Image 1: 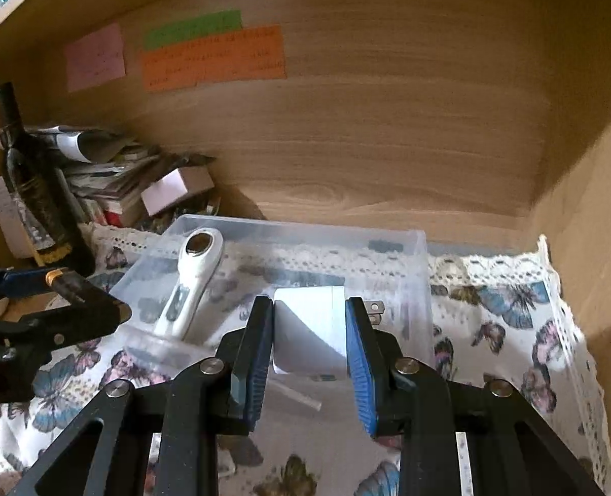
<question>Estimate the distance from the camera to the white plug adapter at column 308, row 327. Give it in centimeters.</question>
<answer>11.4</answer>
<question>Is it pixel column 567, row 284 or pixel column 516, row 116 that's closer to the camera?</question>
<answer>pixel column 567, row 284</answer>
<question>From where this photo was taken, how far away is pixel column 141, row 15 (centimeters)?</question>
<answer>28.2</answer>
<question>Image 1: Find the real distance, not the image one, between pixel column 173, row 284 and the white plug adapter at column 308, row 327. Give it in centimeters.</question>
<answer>27.5</answer>
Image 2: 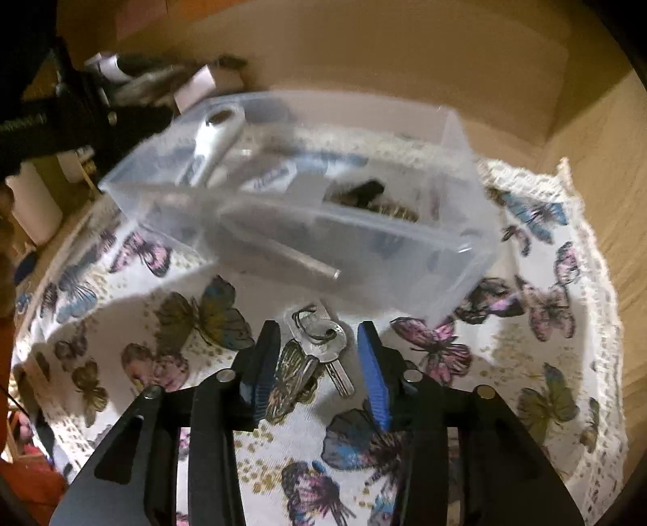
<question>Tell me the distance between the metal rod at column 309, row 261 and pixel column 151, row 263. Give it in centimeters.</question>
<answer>14.1</answer>
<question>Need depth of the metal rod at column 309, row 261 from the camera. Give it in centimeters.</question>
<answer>12.7</answer>
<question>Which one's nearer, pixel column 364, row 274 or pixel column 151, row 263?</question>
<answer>pixel column 364, row 274</answer>
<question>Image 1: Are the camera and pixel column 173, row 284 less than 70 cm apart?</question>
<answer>yep</answer>
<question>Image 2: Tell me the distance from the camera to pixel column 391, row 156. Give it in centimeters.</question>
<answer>23.2</answer>
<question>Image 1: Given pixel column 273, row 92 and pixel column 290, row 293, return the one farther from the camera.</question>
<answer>pixel column 273, row 92</answer>
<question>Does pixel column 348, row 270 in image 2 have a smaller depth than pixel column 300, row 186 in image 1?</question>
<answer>yep</answer>
